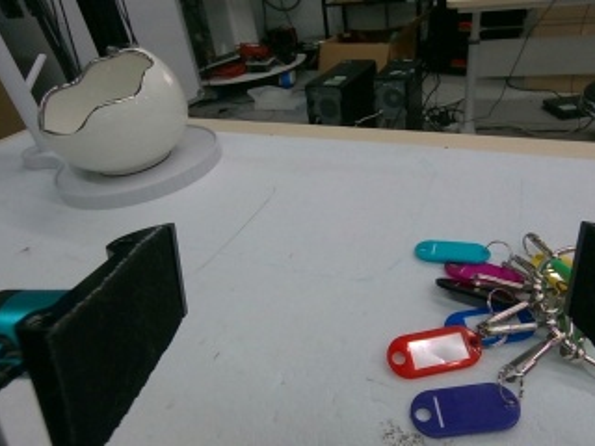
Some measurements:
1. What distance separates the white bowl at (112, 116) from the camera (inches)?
around 13.3 in
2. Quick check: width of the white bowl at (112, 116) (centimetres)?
around 12.3 cm
